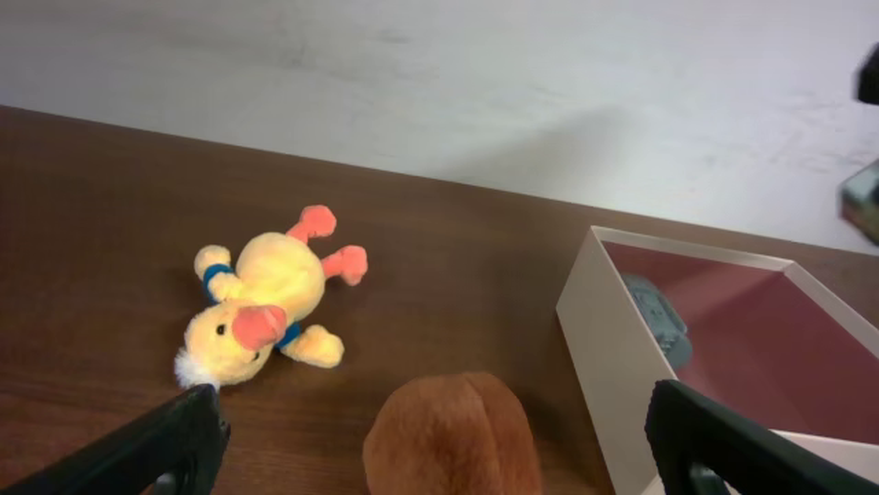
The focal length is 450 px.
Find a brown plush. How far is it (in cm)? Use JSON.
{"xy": [449, 442], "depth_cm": 18.9}
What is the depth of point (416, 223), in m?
0.509
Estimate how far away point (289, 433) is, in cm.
26.3
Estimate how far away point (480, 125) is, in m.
0.592
